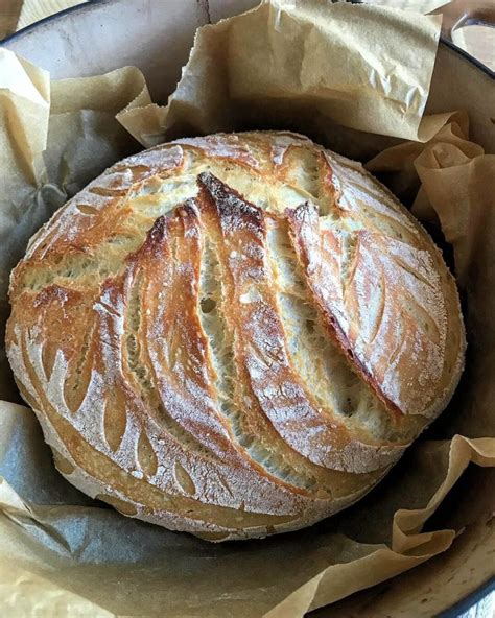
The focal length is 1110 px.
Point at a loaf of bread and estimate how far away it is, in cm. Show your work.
Location: (232, 335)
Edge pixels: (9, 351), (461, 316)
Size in the image = √((461 − 9)² + (351 − 316)²) = 453 px
Physical size ≈ 21.5 cm
Depth = focal length × physical size ÷ size in the image = 1110 × 21.5 ÷ 453 = 52.7 cm
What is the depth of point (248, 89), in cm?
60.6
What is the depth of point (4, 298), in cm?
59.3
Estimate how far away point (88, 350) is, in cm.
53.0
